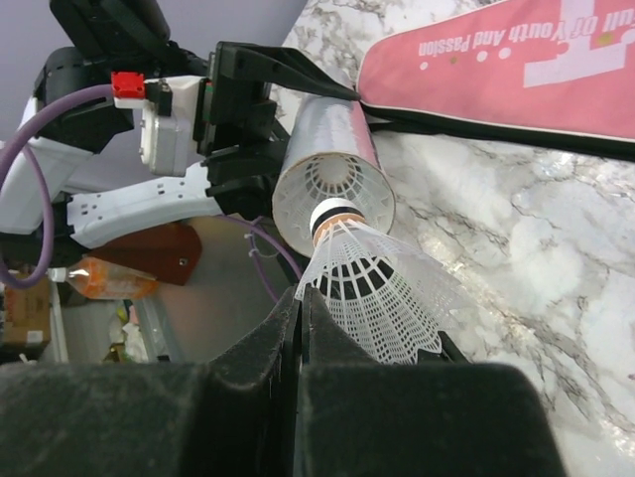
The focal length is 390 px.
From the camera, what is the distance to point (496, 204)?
1.360 ft

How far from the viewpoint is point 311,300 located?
12.1 cm

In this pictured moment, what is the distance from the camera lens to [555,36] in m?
0.381

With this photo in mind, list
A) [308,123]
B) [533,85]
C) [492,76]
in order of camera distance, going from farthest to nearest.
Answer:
[492,76] > [533,85] > [308,123]

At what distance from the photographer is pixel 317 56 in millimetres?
636

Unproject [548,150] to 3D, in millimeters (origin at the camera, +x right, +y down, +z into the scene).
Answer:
(228, -90, 386)

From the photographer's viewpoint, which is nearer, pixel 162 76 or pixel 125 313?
pixel 162 76

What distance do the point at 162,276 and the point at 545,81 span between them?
0.706m

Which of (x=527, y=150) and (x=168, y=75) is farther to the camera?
(x=527, y=150)

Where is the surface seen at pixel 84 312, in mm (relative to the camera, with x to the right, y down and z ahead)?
(-1421, 434, 2329)

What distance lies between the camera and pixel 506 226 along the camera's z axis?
15.97 inches

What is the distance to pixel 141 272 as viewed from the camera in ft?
2.450

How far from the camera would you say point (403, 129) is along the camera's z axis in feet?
1.646

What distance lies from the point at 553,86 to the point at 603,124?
0.062 meters

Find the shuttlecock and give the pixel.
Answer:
(381, 298)

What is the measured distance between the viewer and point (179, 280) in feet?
2.633

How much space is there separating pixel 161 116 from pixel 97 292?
69.9 centimetres

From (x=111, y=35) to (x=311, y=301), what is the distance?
11.61 inches
